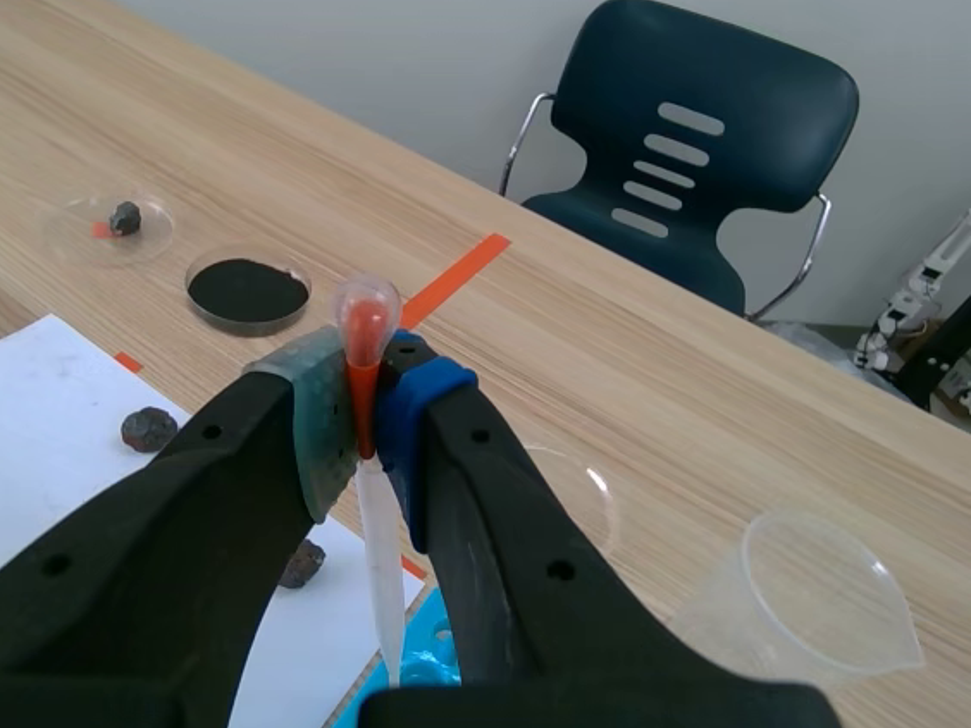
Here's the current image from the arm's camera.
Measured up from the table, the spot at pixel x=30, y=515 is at 0.000m.
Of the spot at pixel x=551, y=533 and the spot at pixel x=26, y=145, the spot at pixel x=551, y=533 is higher.
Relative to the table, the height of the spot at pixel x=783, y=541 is 0.084m.
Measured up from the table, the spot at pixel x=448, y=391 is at 0.262m.
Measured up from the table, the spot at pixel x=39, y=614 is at 0.272m.
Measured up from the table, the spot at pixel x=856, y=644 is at 0.076m.
